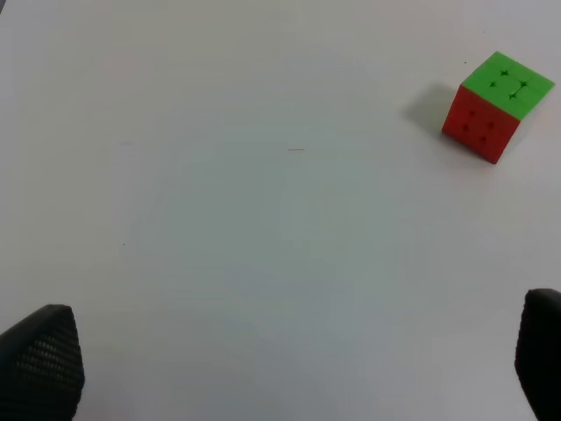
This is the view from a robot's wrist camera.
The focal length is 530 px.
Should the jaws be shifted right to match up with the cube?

yes

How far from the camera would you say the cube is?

15.9 inches

